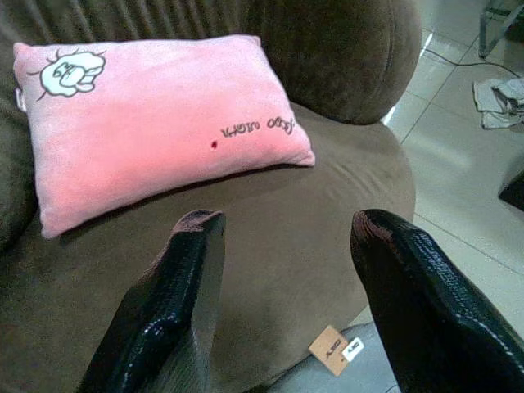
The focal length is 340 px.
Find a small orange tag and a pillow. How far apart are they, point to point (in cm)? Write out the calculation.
Small orange tag: pixel (328, 347), depth ≈ 43.5 cm
Pillow: pixel (135, 120), depth ≈ 43.6 cm
Difference in the image plane ≈ 38.8 cm
Depth difference = 43.6 - 43.5 = 0.1 cm
Straight-line distance = sqrt(difference in the image plane^2 + depth difference^2) = sqrt(38.8^2 + 0.1^2) = 38.8 cm
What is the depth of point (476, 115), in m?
1.247
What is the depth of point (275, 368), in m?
0.416
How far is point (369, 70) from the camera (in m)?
0.574
